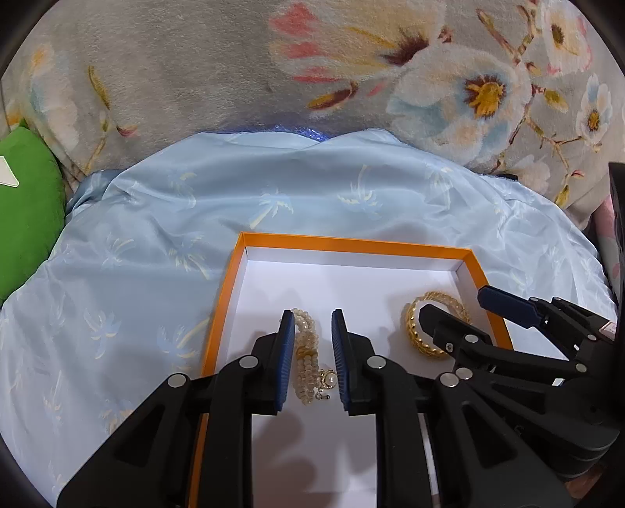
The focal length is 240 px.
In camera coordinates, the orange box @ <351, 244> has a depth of 0.19 m.
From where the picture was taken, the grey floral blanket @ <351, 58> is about 0.18 m away.
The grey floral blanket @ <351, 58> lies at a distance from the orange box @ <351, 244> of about 0.19 m.
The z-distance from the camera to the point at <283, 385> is 0.07 m.
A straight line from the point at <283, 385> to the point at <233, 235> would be 0.16 m long.
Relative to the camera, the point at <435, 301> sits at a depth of 0.18 m.
